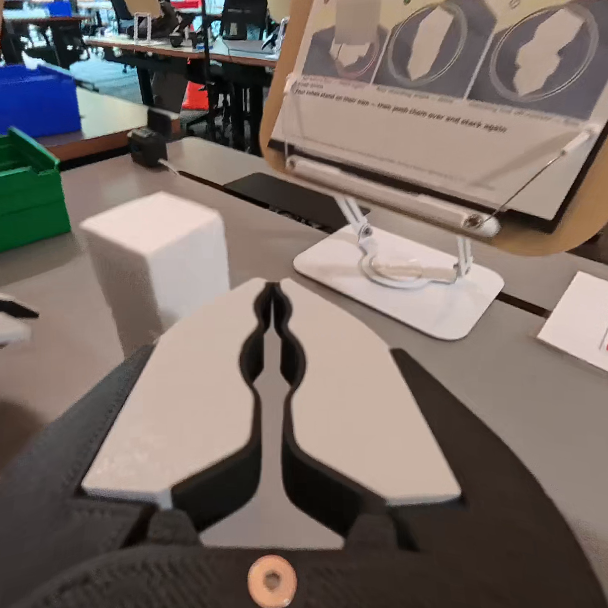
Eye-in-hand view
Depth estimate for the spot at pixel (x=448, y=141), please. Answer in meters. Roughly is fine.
0.34 meters.
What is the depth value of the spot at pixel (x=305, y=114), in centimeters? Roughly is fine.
Roughly 41 centimeters.
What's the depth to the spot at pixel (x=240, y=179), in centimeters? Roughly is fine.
It's roughly 74 centimeters from the lens.
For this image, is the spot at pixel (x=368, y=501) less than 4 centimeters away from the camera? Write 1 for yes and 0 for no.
0
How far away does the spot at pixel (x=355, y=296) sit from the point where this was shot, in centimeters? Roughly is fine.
47 centimeters.
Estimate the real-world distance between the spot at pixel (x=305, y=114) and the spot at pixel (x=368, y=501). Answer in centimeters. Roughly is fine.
I'd say 41 centimeters.
